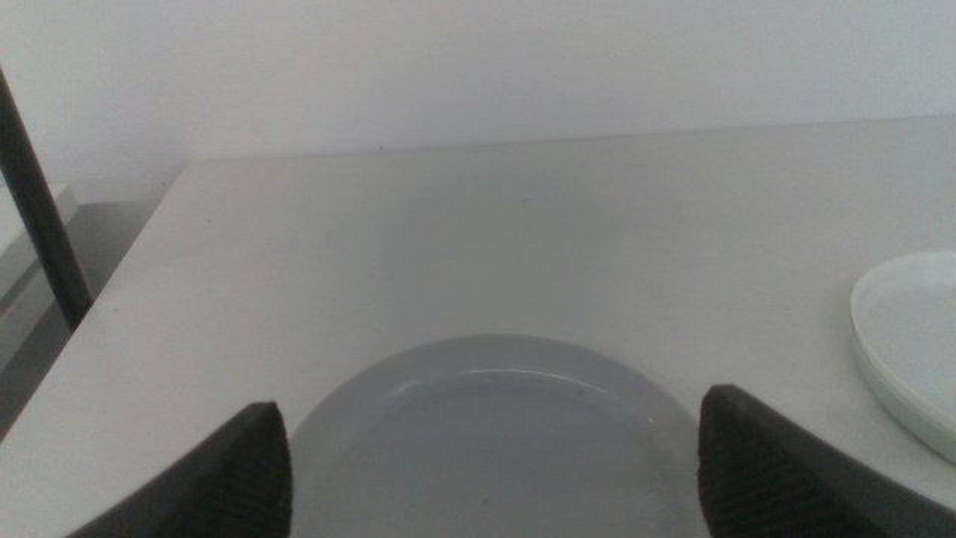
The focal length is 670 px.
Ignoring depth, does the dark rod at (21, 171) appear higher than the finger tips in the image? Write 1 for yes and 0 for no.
1
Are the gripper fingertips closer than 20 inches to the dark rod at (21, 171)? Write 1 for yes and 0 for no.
1
